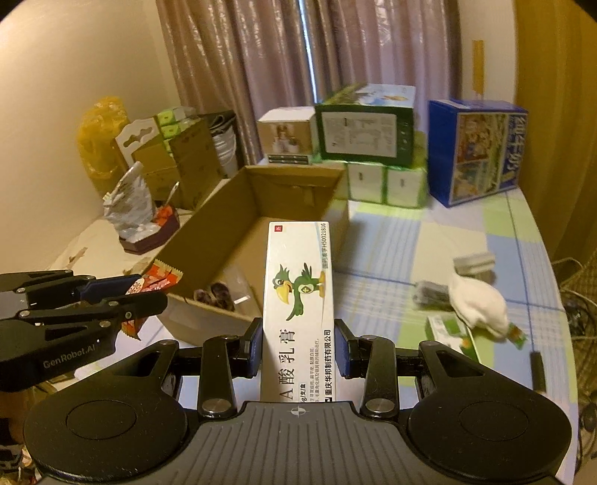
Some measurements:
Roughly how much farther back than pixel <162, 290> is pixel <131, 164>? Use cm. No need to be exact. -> 106
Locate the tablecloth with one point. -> <388, 253>
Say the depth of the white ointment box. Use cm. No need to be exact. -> 14
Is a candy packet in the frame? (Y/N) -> Y.
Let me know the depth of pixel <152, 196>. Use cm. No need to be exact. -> 127
